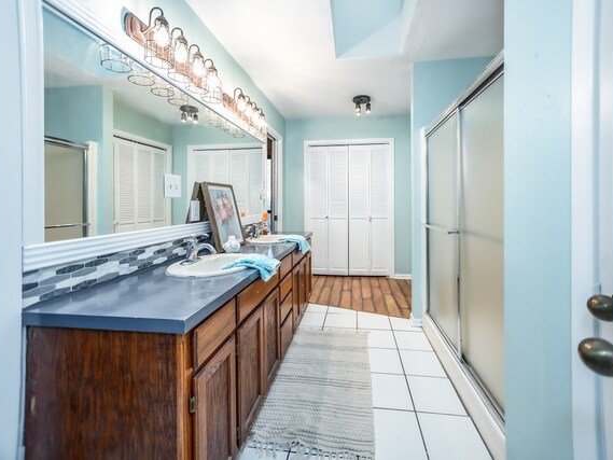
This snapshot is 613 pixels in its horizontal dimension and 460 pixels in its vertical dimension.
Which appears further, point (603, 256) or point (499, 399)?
point (499, 399)

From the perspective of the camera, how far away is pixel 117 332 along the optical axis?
2.72 feet

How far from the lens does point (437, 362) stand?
2.01 metres

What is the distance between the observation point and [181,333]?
79 centimetres

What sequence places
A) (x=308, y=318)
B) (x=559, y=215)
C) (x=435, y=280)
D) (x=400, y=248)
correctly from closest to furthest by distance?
1. (x=559, y=215)
2. (x=435, y=280)
3. (x=308, y=318)
4. (x=400, y=248)

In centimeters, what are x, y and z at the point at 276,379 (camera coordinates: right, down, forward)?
(-18, 93, 183)

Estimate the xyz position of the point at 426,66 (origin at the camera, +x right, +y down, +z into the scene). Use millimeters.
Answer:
(1091, -1486, 2627)

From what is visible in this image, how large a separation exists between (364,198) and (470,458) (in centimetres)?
353

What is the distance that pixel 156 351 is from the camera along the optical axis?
2.68 ft

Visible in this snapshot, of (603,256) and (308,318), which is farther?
(308,318)

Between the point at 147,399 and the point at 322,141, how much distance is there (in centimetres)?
411

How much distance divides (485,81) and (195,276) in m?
1.55

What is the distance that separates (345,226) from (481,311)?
10.2ft

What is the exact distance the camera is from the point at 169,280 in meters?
1.20

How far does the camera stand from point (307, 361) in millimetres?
2040

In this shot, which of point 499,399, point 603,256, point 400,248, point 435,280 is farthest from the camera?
point 400,248

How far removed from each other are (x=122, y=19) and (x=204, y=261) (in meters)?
1.17

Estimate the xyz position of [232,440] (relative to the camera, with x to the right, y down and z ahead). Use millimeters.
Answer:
(-286, 816, 1155)

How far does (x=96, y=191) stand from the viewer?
4.02 feet

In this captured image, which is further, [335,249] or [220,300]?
[335,249]

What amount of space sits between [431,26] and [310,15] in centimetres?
89

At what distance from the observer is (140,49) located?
1435mm

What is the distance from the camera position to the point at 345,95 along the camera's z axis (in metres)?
3.51
